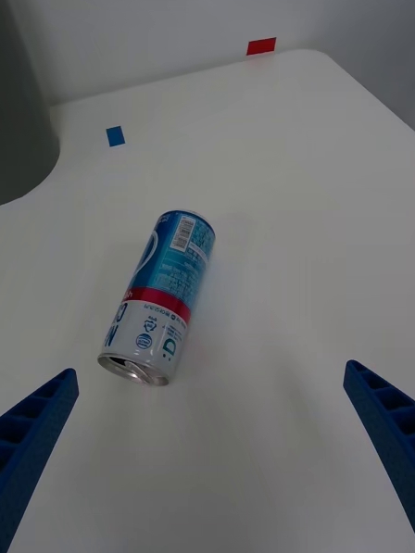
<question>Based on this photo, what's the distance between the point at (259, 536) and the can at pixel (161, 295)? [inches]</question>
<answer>6.3 inches</answer>
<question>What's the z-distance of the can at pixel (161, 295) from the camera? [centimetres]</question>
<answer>25.5 centimetres</answer>
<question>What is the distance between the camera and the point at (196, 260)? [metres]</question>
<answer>0.282 metres</answer>
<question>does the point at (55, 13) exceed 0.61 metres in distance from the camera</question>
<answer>no</answer>
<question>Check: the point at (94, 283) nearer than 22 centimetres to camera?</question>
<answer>no</answer>
